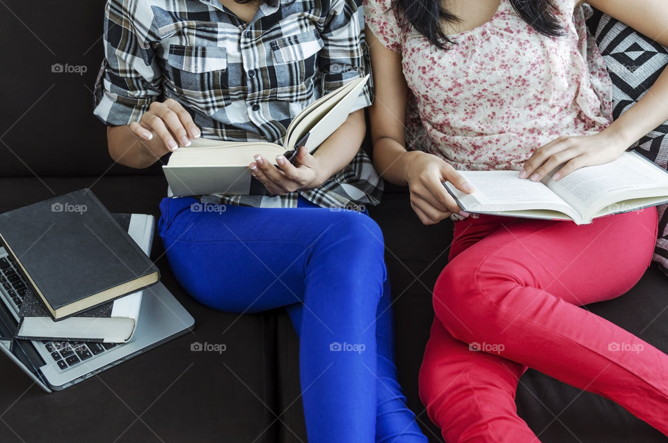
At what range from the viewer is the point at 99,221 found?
108cm

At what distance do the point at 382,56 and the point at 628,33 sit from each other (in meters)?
0.48

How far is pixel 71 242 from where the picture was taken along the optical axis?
103 centimetres

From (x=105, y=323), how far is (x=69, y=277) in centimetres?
10

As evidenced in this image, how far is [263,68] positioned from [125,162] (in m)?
0.32

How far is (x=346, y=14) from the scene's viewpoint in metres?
1.14

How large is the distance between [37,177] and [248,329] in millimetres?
709

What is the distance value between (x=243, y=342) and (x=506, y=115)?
0.67m

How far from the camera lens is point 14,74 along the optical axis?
1.28 meters

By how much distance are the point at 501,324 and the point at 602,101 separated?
0.58 metres

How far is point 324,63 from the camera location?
3.87 ft

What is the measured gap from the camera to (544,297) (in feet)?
3.03

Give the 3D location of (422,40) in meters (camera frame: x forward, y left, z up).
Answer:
(1.15, -0.17, 0.36)

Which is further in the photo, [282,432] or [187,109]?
[187,109]

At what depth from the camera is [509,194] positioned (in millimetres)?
934

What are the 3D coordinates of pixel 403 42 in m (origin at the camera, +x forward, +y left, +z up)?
(1.17, -0.14, 0.36)

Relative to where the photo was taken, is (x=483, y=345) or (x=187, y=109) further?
(x=187, y=109)

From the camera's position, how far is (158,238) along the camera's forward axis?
4.12ft

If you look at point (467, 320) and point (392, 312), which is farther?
point (392, 312)

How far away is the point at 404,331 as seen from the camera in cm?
109

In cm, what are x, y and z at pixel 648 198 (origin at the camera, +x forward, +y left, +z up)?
(94, -51, 4)
